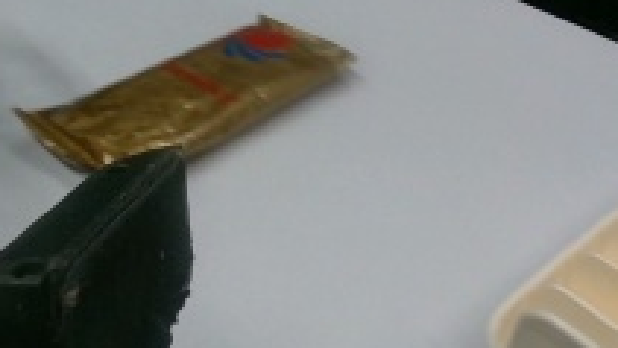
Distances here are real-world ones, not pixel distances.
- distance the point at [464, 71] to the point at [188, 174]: 22.4 cm
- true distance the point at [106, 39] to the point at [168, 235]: 42.4 cm
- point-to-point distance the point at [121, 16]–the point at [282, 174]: 23.5 cm
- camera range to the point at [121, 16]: 51.3 cm
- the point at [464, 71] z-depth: 46.7 cm
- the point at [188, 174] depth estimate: 36.2 cm
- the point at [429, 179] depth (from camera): 36.3 cm
